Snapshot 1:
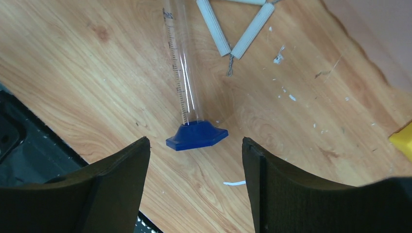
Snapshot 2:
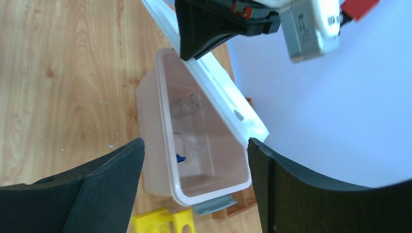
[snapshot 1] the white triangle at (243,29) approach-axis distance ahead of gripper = 0.11 m
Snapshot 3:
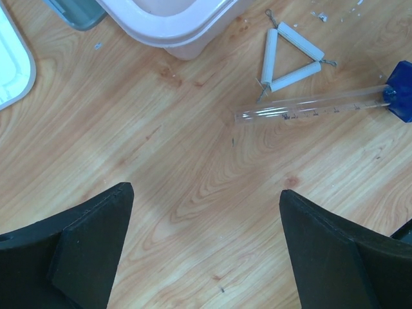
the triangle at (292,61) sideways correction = Right by 0.09 m
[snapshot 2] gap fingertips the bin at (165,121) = 0.21 m
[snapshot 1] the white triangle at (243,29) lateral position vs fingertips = Right by 0.04 m
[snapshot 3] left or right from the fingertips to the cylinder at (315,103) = Right
